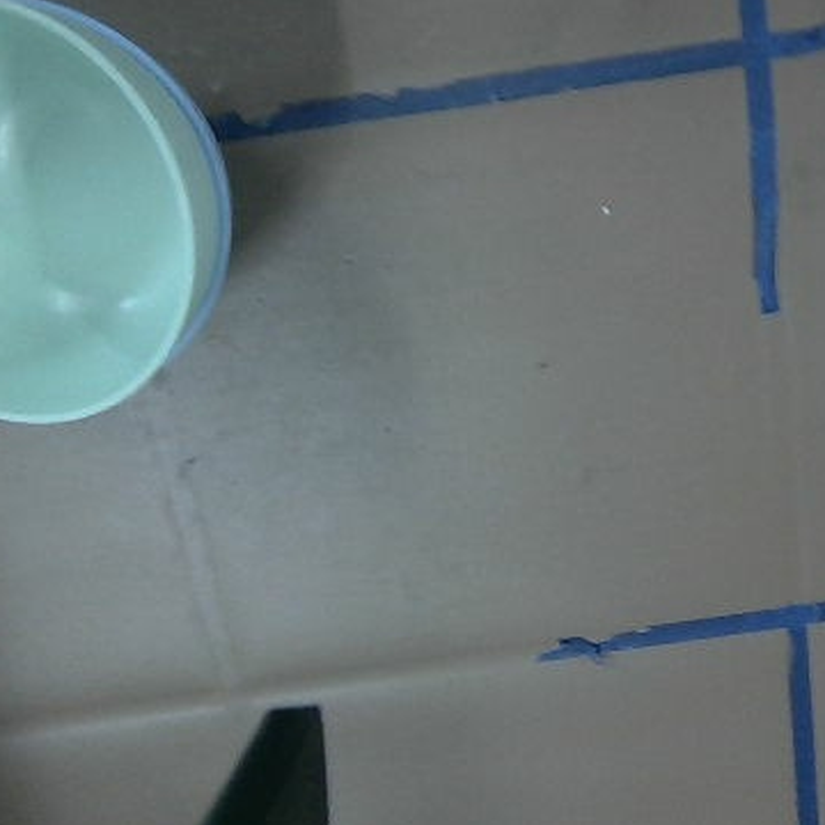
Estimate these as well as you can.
Find the offset of the green bowl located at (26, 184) from the fingertip point, expressed in the gripper frame. Report lengths in millimetres. Answer in a sentence.
=> Go 208 mm to the left, 95 mm up and 235 mm forward.
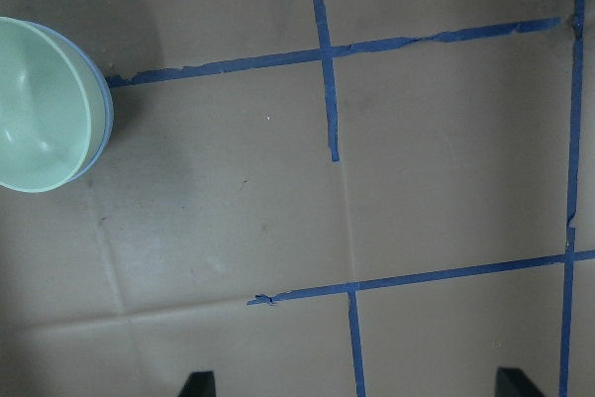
Find the offset of the green bowl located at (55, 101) from the fingertip point, expressed in the gripper frame. Report lengths in millimetres. Answer in a sentence.
=> Go 251 mm to the left, 137 mm up and 268 mm forward.
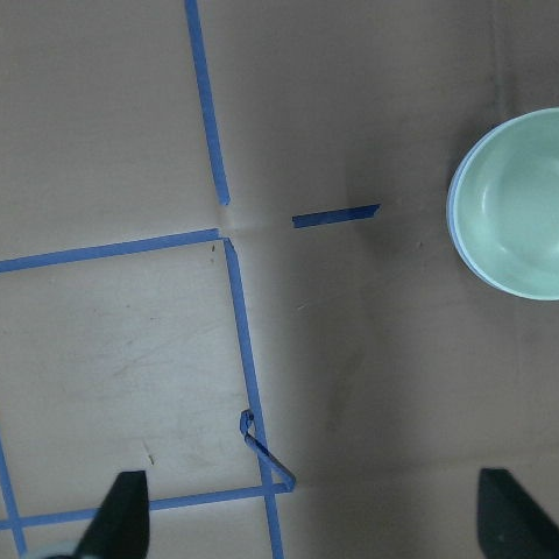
Find the offset of the green bowl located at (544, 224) from the fingertip point, expressed in the gripper frame. Report lengths in millimetres. Answer in a sentence.
=> Go 211 mm to the right, 74 mm up and 294 mm forward.
